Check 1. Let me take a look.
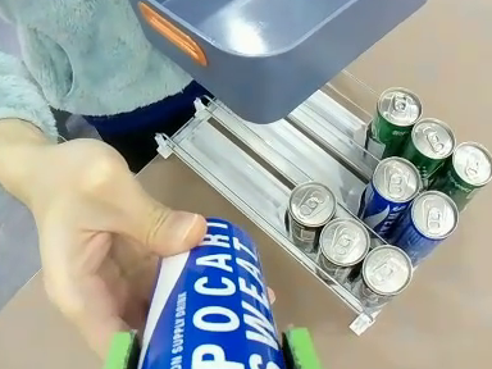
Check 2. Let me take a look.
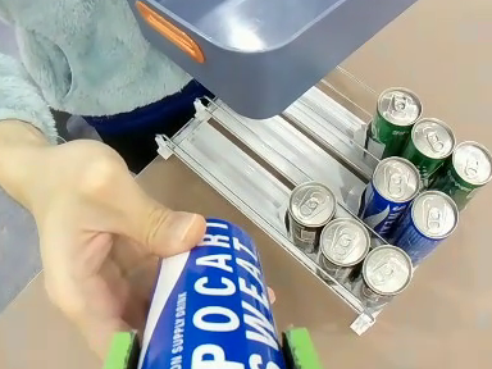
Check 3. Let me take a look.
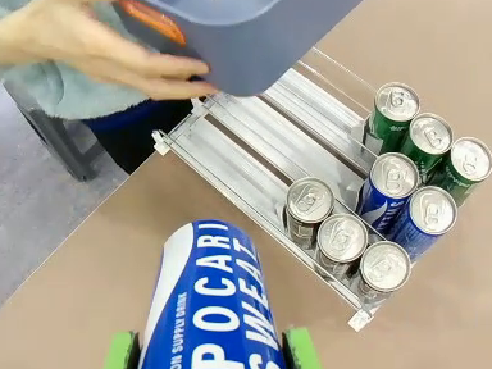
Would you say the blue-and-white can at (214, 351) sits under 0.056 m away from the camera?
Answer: no
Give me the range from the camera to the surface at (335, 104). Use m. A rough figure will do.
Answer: 0.66 m
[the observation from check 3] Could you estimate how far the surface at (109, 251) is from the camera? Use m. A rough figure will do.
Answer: 0.61 m
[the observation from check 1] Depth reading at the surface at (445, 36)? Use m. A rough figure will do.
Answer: 0.70 m
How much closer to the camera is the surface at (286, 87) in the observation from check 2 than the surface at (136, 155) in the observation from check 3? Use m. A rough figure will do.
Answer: 0.52 m
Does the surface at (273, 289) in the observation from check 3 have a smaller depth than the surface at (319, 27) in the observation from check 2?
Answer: no
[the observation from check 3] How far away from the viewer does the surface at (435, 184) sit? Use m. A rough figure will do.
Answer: 0.54 m
